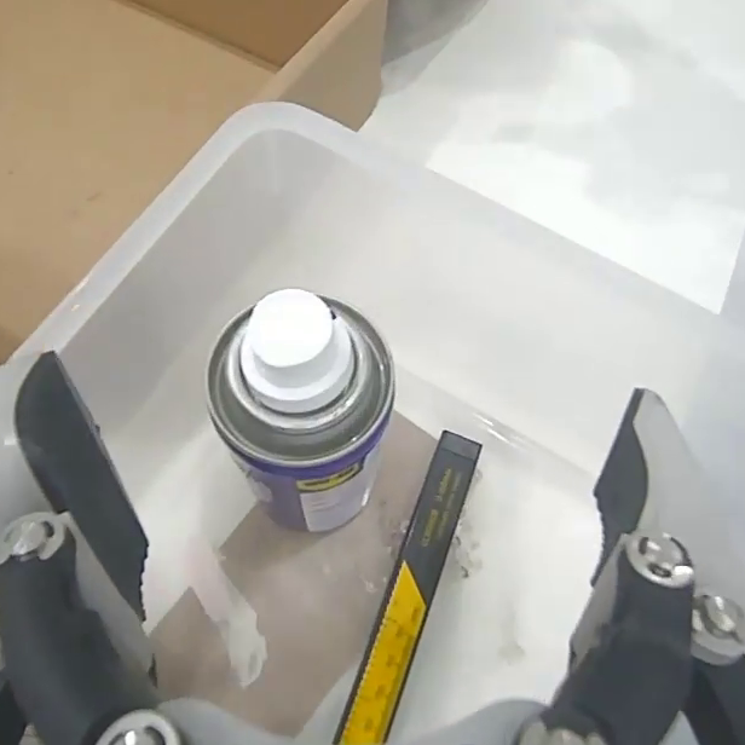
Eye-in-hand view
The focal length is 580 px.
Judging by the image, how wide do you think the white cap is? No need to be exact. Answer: 2 centimetres
